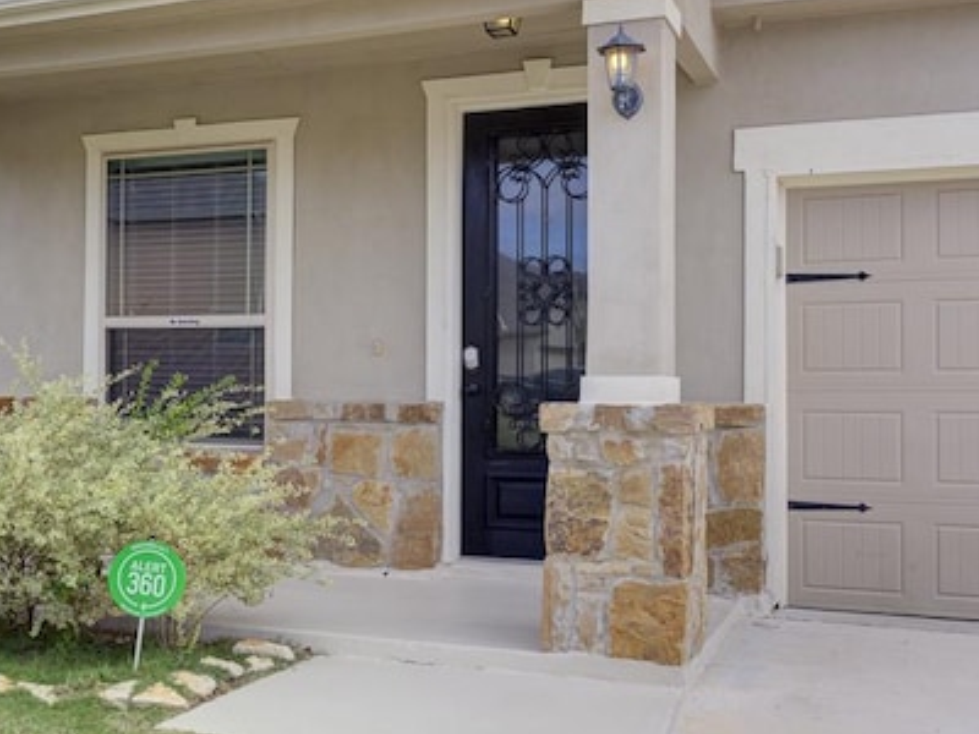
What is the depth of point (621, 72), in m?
4.473
